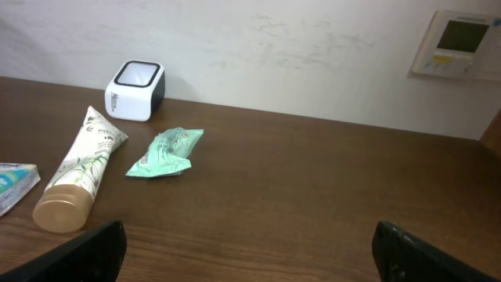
From the camera's view, the green packet near 164,161 is on which side of the gold cap near 63,206: right or left?
right
Which vertical edge of the picture, left or right, is nearest to the green packet near 164,161?
left
Hooking the gold cap near 63,206 and towing it leftward across the picture would take it which way, toward the centre or away from the centre?
away from the centre
